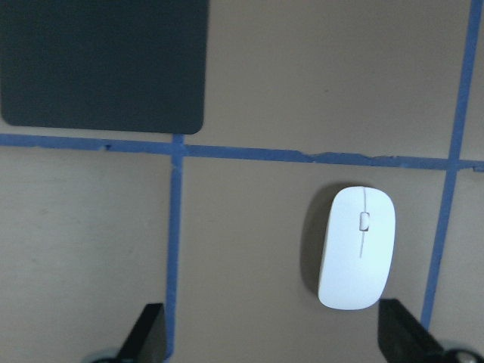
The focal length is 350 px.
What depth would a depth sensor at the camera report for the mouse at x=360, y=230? 284 mm
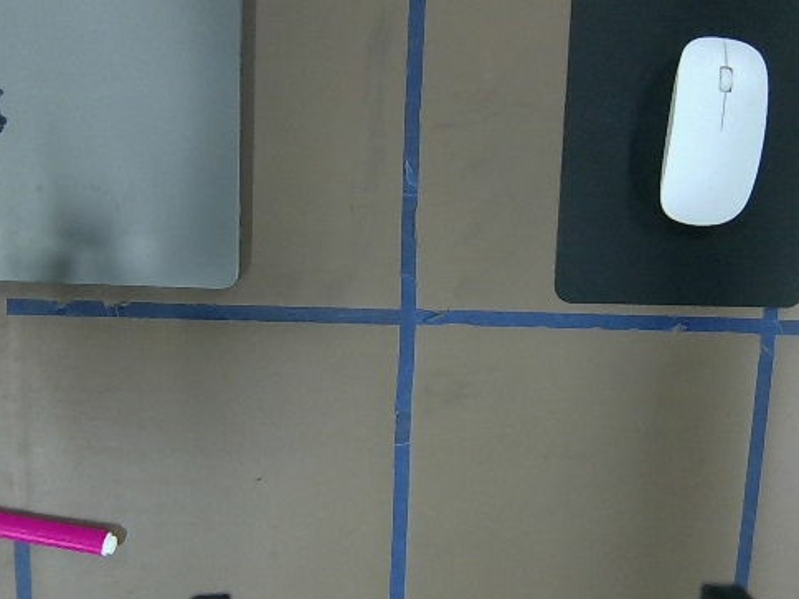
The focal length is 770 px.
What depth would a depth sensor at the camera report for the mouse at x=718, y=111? 449 mm
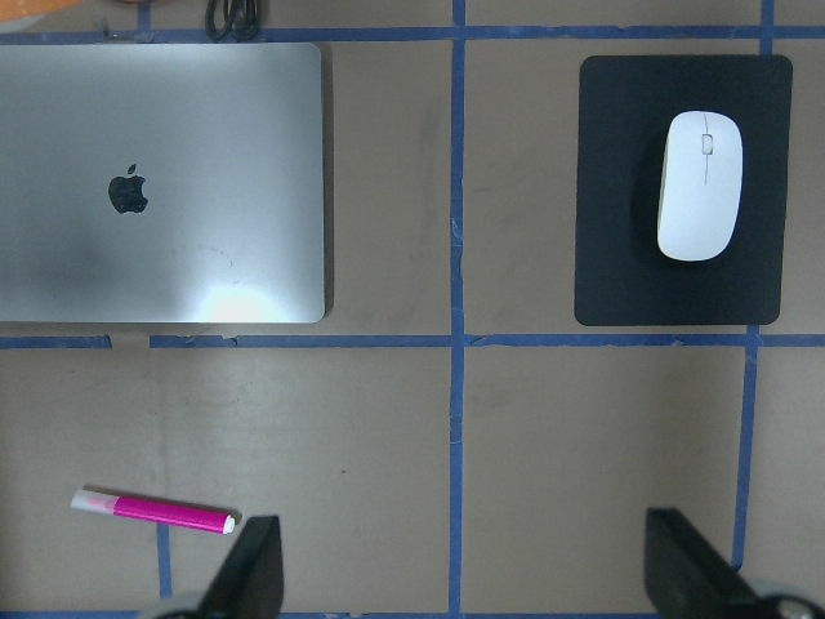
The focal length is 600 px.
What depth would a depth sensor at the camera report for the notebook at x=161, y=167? 459 mm
